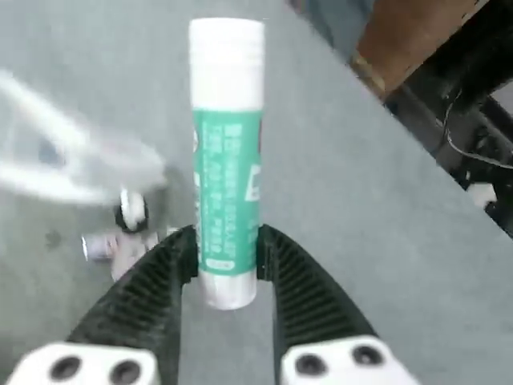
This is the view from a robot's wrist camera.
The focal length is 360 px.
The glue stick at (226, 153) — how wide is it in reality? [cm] around 2.1 cm
